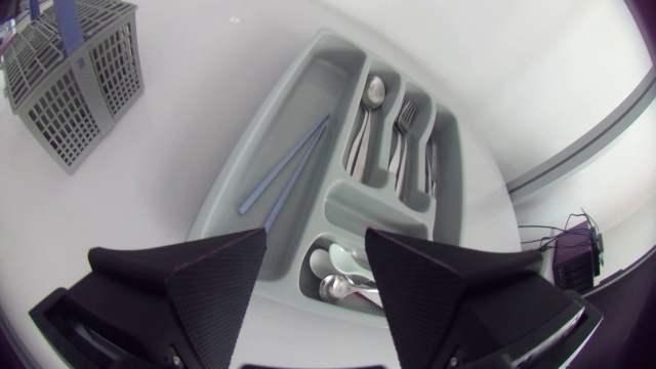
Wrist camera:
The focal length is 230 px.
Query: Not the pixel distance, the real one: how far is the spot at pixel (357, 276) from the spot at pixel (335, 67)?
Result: ~12.3 in
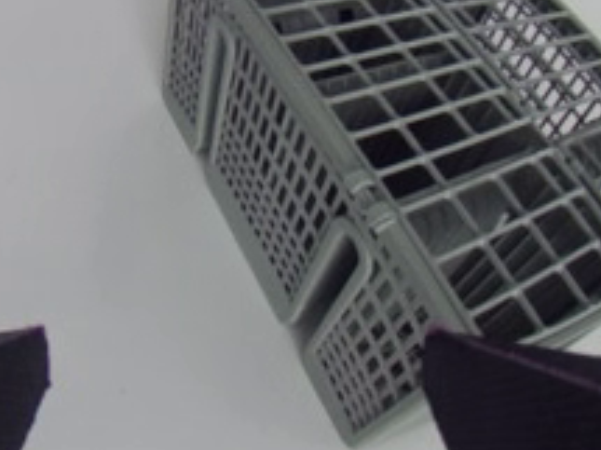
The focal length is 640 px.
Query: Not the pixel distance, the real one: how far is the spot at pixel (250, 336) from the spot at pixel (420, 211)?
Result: ~4.7 in
